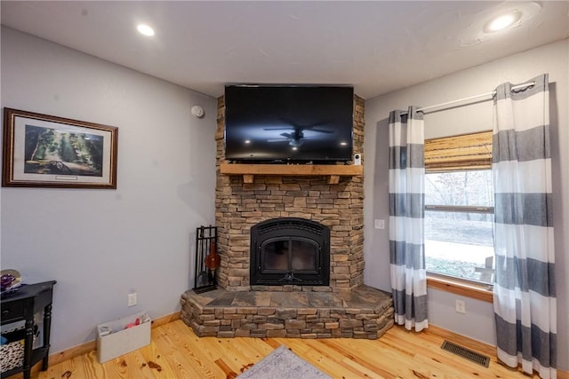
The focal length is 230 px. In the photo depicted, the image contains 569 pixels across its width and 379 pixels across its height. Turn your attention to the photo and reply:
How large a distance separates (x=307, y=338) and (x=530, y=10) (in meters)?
2.84

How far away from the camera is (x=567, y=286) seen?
63.9 inches

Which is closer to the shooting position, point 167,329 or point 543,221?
point 543,221

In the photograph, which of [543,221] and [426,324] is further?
[426,324]

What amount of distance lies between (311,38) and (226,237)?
79.1 inches

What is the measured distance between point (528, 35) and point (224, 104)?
2505 mm

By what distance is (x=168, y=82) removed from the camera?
7.79 ft

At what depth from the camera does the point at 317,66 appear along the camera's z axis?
2004 mm

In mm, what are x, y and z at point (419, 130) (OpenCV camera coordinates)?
(1279, -557, 2203)

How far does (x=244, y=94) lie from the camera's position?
2.33m

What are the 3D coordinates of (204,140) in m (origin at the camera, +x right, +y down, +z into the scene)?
(-0.91, -0.56, 2.64)

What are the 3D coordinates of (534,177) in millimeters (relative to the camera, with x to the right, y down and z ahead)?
(1797, -89, 1666)

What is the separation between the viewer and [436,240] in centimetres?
230

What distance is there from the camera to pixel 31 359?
1521 millimetres

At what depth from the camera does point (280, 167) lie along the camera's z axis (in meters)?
2.27

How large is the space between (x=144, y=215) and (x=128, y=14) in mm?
1588

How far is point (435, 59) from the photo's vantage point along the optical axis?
190 centimetres

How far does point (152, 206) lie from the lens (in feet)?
7.45

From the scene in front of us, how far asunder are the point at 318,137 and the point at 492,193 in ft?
5.14

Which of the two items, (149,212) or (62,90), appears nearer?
(62,90)

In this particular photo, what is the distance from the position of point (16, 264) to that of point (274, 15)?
2435 millimetres
